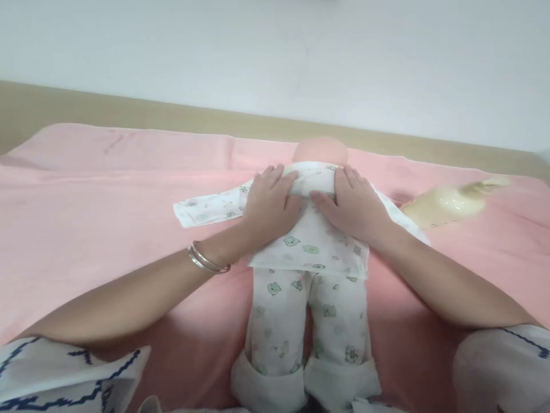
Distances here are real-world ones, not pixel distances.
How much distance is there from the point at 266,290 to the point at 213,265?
0.079 meters

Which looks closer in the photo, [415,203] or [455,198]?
[455,198]

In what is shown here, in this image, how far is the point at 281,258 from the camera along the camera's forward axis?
244 mm

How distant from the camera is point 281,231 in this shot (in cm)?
24.4

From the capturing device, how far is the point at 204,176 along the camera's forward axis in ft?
1.294

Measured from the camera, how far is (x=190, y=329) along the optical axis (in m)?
0.252

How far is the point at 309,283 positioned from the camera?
0.839 feet

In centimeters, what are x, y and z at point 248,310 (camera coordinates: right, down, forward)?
(-3.5, 18.9, 26.0)

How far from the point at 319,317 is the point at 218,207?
0.839 feet

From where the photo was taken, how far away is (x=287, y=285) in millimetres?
233

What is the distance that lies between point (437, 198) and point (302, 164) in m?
0.219

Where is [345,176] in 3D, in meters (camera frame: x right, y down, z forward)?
(0.112, -0.063, 0.276)

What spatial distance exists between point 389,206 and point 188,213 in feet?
1.121

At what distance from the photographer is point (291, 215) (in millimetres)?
242

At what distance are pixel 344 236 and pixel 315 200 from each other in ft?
0.264

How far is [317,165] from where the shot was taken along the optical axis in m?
0.299

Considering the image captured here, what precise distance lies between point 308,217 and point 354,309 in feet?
0.535

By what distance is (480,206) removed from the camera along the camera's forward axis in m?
0.220

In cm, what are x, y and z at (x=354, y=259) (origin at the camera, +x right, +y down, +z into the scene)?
(11.1, 9.8, 24.4)
